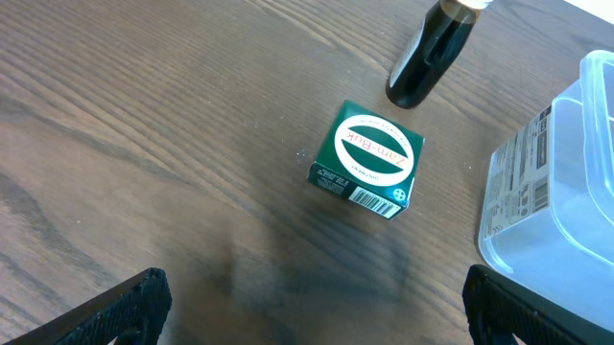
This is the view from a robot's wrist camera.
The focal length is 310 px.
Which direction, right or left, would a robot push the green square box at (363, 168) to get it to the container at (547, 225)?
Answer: right
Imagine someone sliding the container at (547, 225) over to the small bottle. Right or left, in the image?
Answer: left
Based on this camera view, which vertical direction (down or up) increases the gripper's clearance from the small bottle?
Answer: down
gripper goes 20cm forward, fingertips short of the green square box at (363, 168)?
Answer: nope
